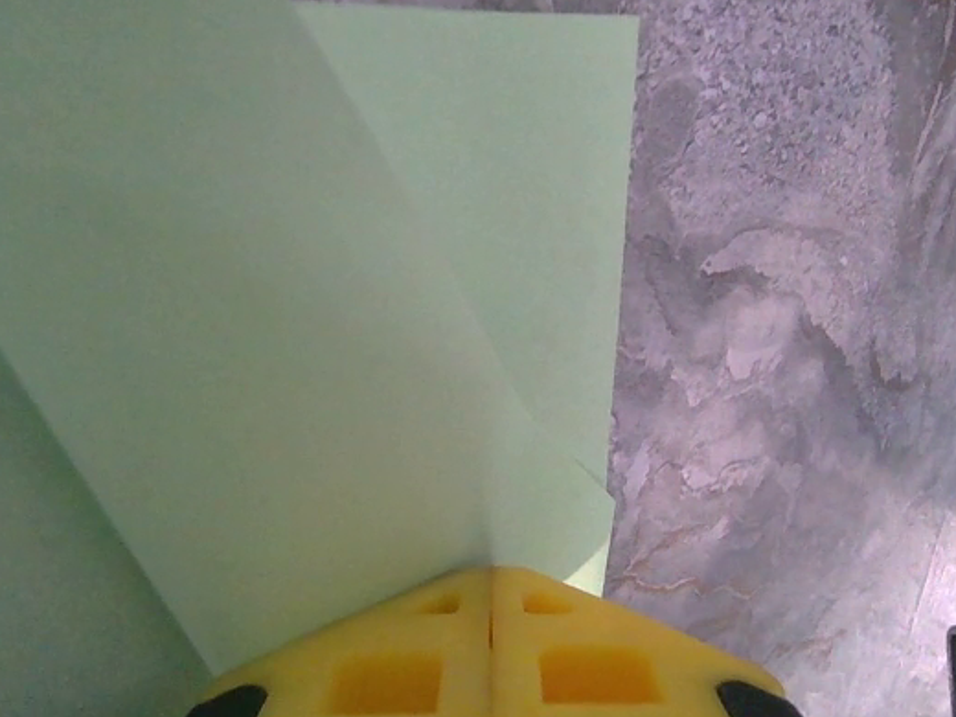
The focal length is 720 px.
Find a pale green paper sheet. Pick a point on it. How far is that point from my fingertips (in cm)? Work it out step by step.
Where the fingertips would meet: at (484, 609), depth ≈ 9.3 cm
Pale green paper sheet: at (127, 151), depth ≈ 5.2 cm
Forward = object depth - fingertip depth = 5.2 - 9.3 = -4.1 cm
Right of the fingertips ≈ -2.7 cm
Down from the fingertips ≈ -4.9 cm
Total distance = sqrt(forward^2 + right^2 + down^2) = sqrt((-4.1)^2 + (-2.7)^2 + (-4.9)^2) = 6.9 cm
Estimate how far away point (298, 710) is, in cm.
6.0
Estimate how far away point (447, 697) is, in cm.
6.2
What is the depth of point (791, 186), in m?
0.121
